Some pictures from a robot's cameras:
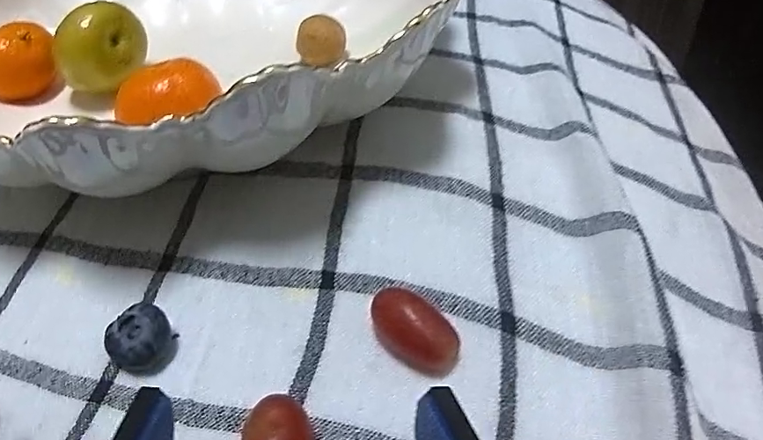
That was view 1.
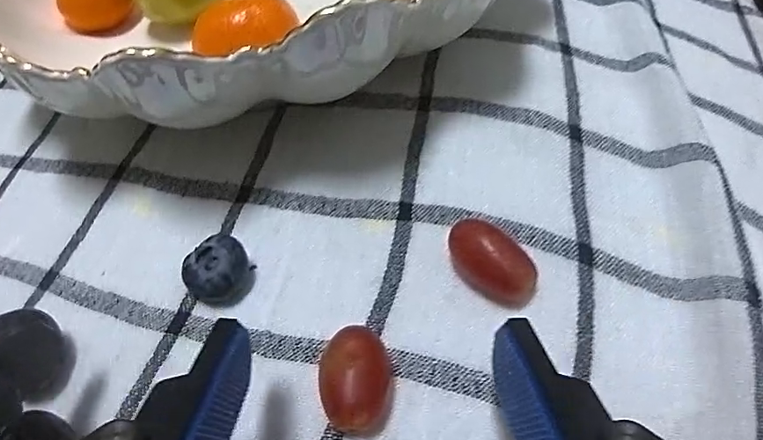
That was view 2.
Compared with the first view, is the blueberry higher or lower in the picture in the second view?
higher
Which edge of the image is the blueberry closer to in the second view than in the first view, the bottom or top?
top
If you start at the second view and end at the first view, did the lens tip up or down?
up
